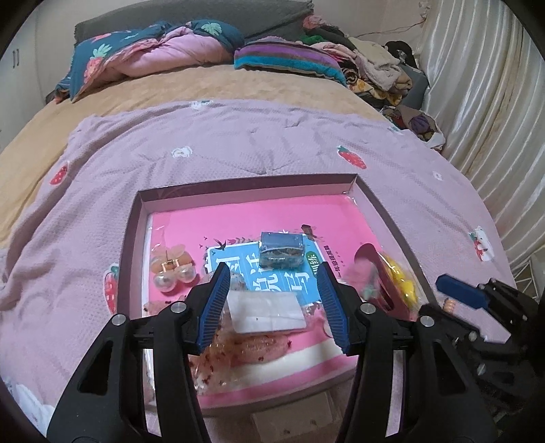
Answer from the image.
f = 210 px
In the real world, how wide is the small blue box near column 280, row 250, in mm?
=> Roughly 44 mm.
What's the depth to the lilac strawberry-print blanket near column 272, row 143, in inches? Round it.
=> That's 14 in.
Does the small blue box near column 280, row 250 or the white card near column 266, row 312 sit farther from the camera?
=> The small blue box is the farther one.
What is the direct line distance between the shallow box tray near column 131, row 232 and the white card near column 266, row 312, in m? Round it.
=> Just about 0.16 m.
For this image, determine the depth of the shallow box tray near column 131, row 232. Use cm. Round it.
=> Roughly 18 cm.
